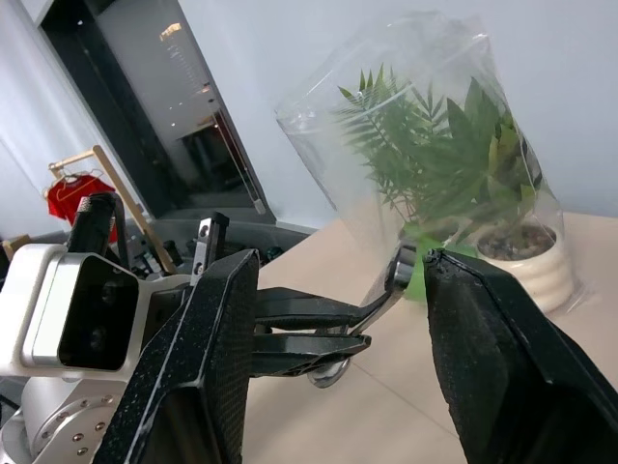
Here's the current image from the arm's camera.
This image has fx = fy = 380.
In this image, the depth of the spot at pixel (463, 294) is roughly 7.6cm.
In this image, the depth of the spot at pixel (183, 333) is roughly 6.4cm.
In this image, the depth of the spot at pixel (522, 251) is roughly 36.3cm.
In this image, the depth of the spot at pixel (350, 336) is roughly 13.8cm.
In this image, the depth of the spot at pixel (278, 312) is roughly 15.2cm.
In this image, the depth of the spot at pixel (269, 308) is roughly 15.6cm.
